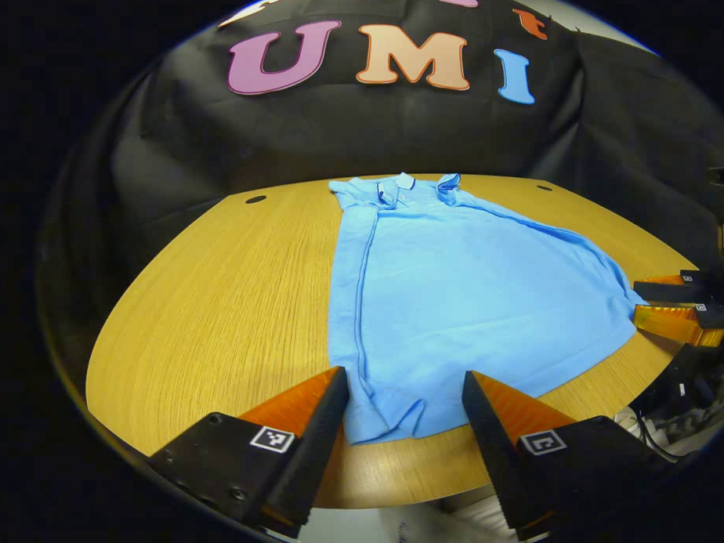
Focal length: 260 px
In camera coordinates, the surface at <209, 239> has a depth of 39 centimeters.
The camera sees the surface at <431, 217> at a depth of 37 centimeters.
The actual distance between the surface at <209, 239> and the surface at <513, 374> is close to 48 centimeters.
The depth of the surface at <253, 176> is 64 centimeters.
